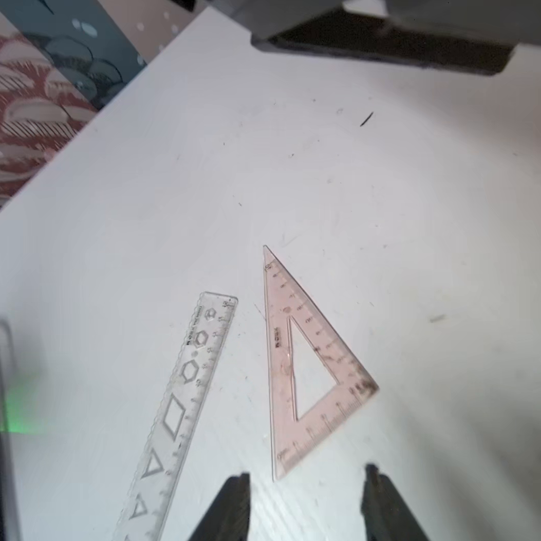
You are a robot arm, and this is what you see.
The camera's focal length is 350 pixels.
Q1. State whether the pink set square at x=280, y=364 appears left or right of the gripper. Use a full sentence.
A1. To center on the pink set square, the arm must translate left.

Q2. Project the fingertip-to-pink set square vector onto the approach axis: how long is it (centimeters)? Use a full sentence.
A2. The forward distance from the fingertips along the tool axis to the pink set square is 9.8 cm.

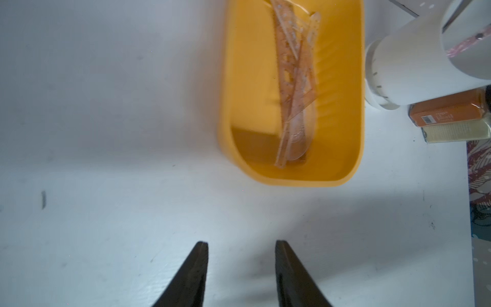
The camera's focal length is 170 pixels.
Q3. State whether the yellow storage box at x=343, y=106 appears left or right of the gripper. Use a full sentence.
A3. To center on the yellow storage box at x=343, y=106, the arm must translate right.

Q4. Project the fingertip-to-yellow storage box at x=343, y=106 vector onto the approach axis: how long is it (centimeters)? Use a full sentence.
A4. The forward distance from the fingertips along the tool axis to the yellow storage box at x=343, y=106 is 15.2 cm.

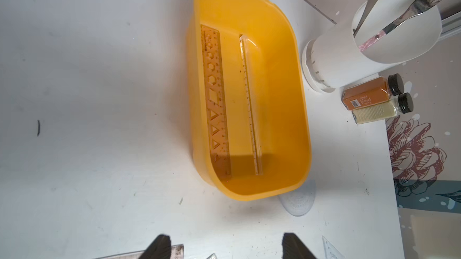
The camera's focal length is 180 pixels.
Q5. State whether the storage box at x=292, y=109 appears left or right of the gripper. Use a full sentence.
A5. To center on the storage box at x=292, y=109, the arm must translate right.

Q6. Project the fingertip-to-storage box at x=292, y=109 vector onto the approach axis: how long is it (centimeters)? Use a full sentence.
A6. The forward distance from the fingertips along the tool axis to the storage box at x=292, y=109 is 20.3 cm.

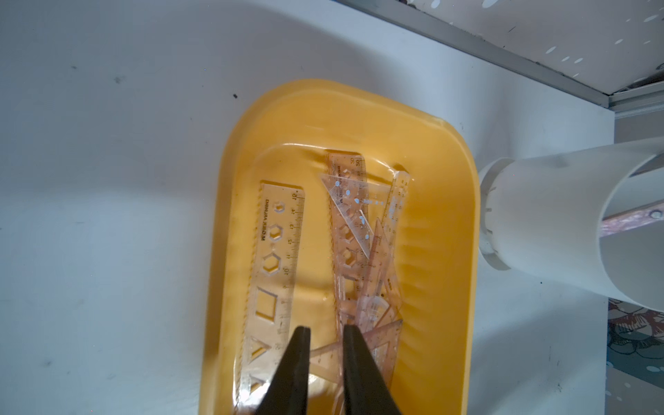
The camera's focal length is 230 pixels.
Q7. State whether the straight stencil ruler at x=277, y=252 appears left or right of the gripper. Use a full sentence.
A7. To center on the straight stencil ruler at x=277, y=252, the arm must translate left.

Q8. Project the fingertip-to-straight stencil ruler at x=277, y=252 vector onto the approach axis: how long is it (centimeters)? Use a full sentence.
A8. The forward distance from the fingertips along the tool axis to the straight stencil ruler at x=277, y=252 is 7.0 cm.

